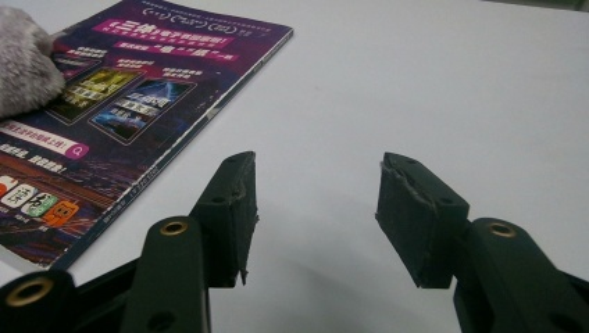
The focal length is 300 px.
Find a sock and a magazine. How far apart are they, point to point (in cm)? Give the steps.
Sock: pixel (24, 63), depth ≈ 18.3 cm
Magazine: pixel (152, 83), depth ≈ 22.0 cm
Difference across the image ≈ 6.1 cm
Depth difference = 22.0 − 18.3 = 3.7 cm
Total distance = √(difference across the image² + depth difference²) = √(6.1² + 3.7²) = 7.1 cm
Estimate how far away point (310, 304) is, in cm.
12.1
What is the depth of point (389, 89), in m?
0.226
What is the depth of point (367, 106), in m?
0.212
